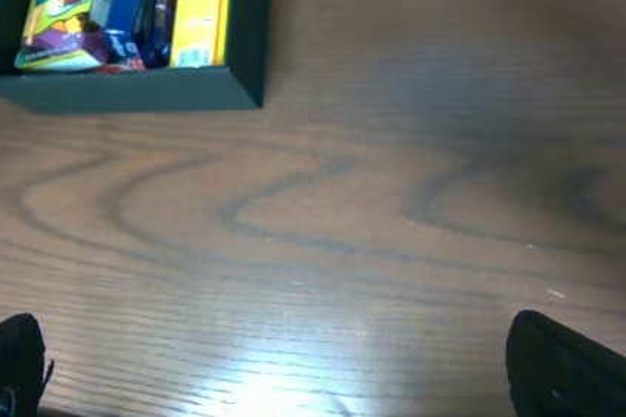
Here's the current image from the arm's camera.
Q1. Align with the box at (218, 87): left or right?
A1. Left

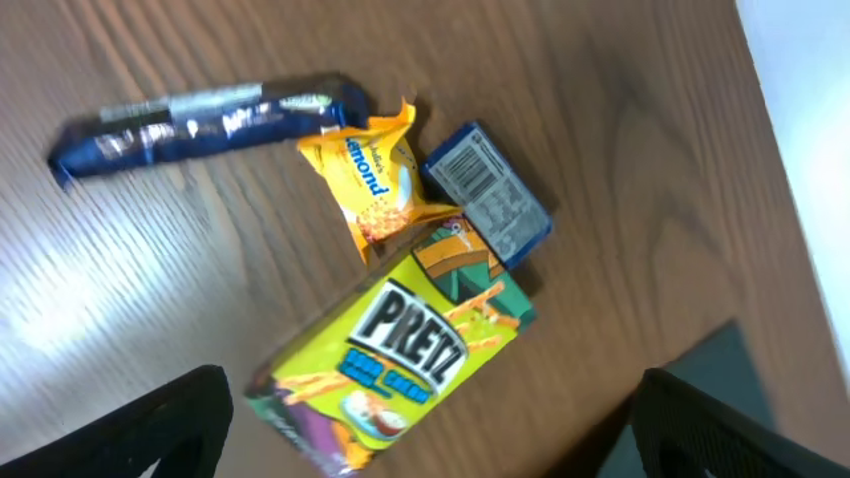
Q2. Align with the blue wrapper at (205, 124): left or right?
A2. Left

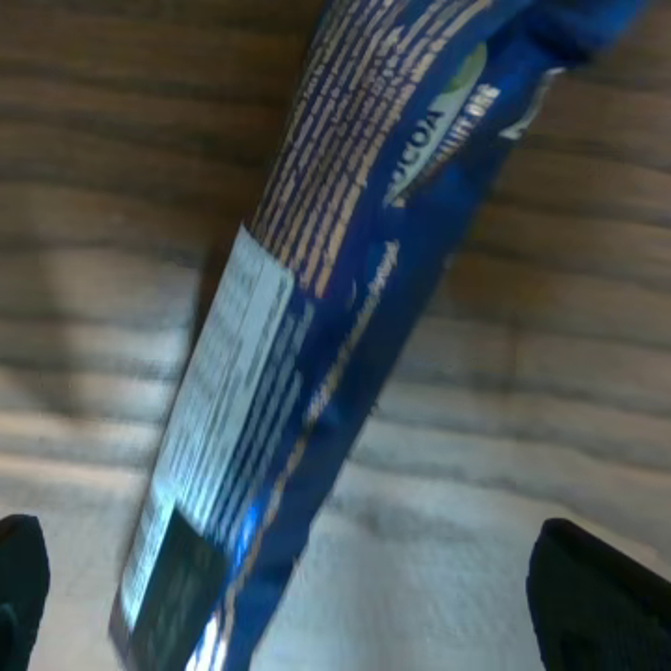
Q3. Align with the blue packet at (429, 71): left or right?
A3. Right

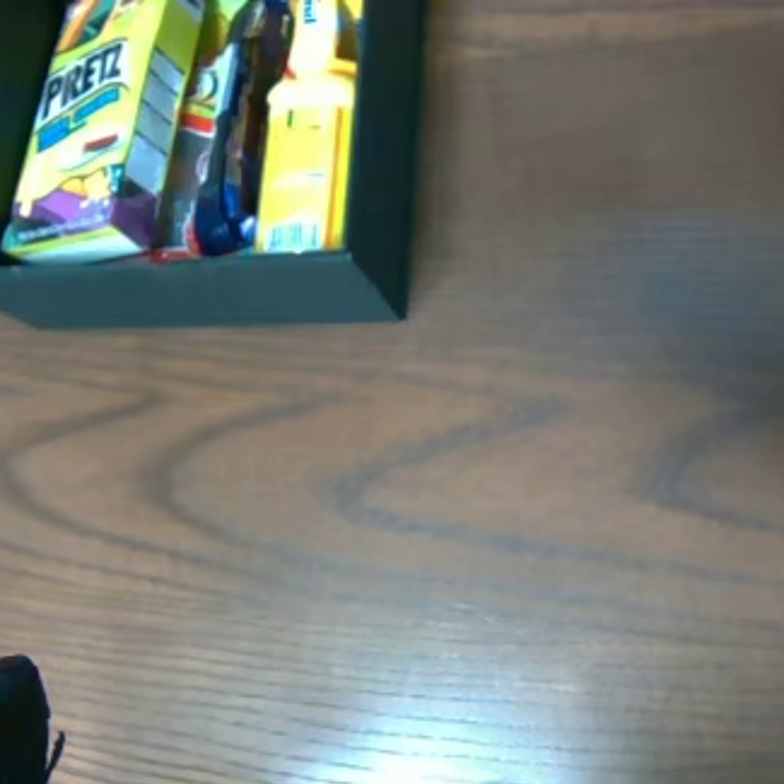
Q4. Align with the box at (334, 285): left or right?
A4. Left

